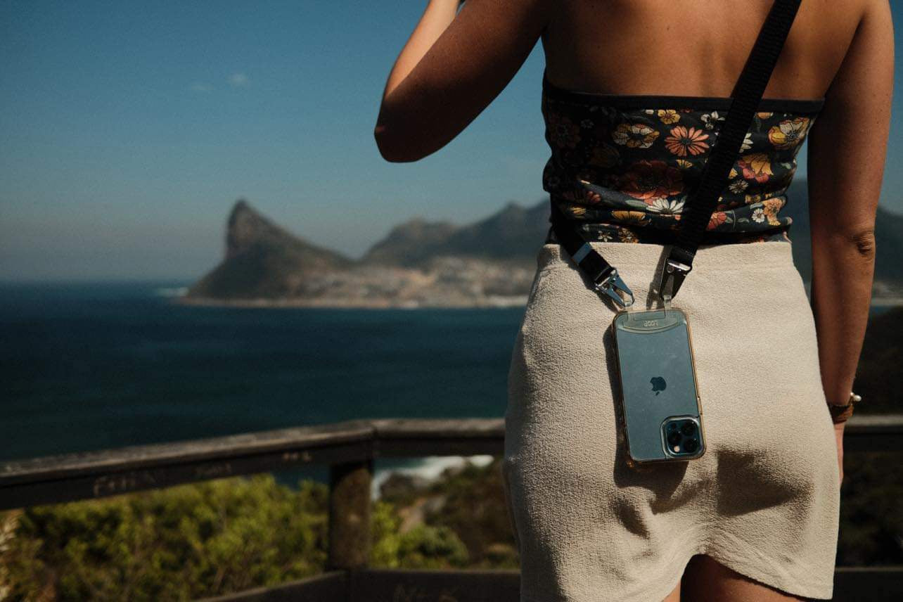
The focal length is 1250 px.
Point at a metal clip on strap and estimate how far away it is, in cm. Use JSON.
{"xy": [603, 276], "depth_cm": 125.7}
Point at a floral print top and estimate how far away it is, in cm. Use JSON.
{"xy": [667, 163], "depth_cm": 127.6}
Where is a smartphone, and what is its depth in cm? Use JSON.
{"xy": [658, 385], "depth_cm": 124.7}
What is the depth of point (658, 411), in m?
1.24
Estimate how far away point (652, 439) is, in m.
1.23
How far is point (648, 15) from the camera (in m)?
1.23
